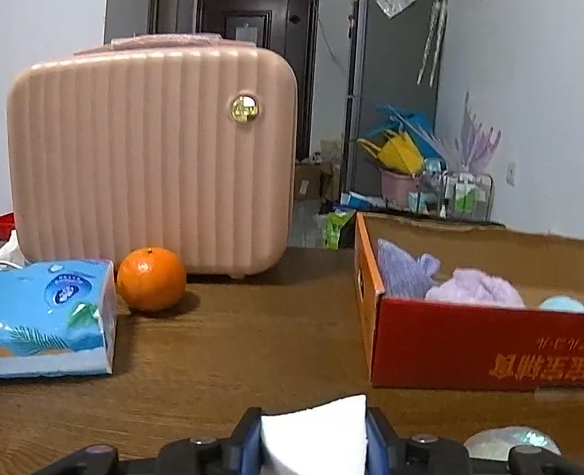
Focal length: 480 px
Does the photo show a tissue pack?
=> Yep
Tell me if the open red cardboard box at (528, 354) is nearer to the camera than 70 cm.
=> Yep
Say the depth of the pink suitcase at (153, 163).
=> 45.1 cm
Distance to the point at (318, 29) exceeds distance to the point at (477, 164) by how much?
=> 226.6 cm
